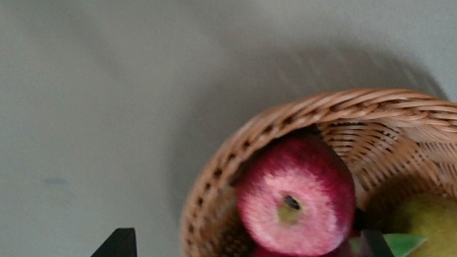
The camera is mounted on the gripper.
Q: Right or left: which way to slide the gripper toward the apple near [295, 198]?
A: Hmm, right.
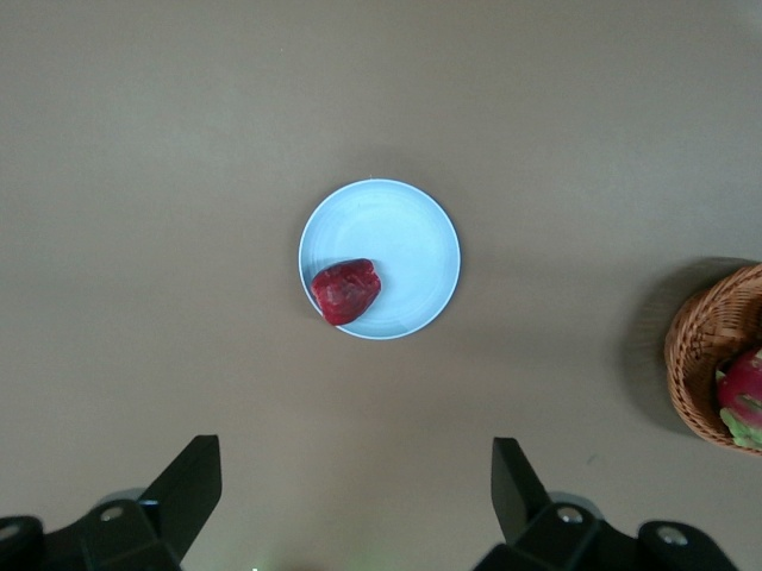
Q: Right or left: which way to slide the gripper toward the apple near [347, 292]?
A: Hmm, left.
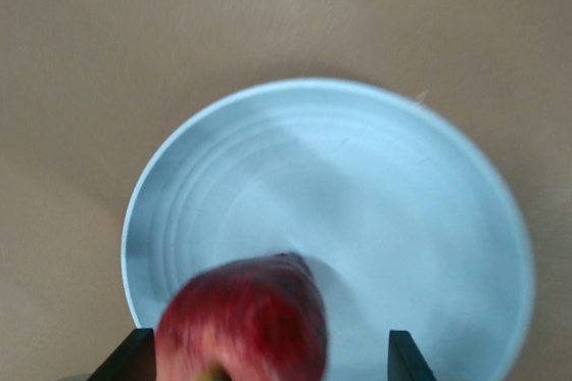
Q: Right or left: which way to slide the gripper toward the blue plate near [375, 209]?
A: Hmm, right.
